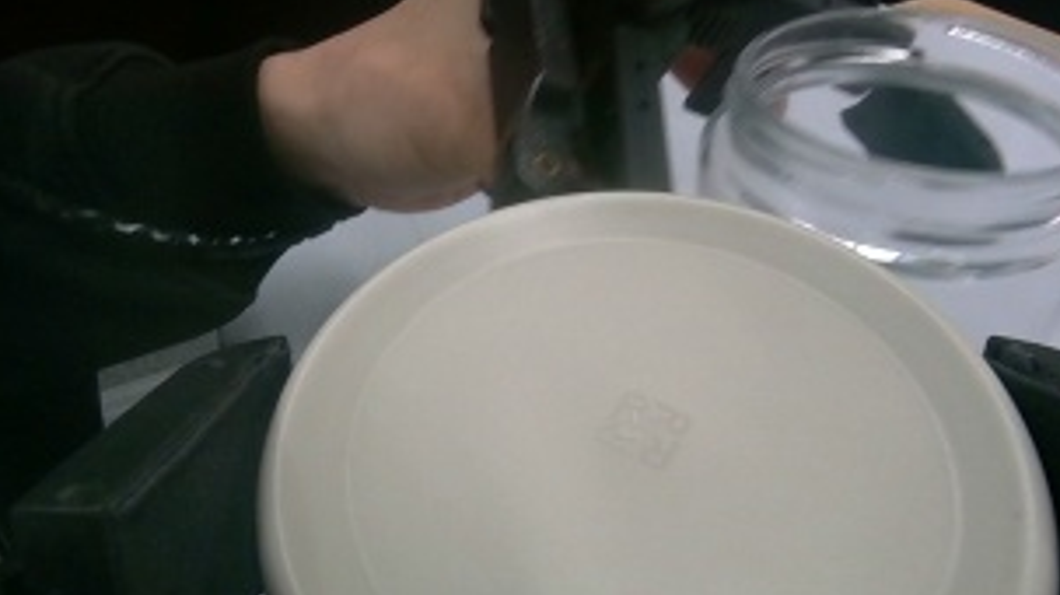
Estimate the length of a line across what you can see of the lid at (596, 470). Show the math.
Physical size ≈ 7.6 cm
Endpoints: (264, 470), (1037, 470)
Size in the image = 1037 − 264 = 773 px
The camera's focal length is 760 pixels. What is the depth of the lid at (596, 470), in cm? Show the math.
Distance = focal length × physical size ÷ size in the image = 760 × 7.6 ÷ 773 = 7.5 cm
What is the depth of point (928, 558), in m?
0.070
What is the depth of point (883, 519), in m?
0.072
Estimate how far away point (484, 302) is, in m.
0.088
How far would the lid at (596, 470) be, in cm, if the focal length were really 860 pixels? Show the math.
Distance = focal length × physical size ÷ size in the image = 860 × 7.6 ÷ 773 = 8.5 cm
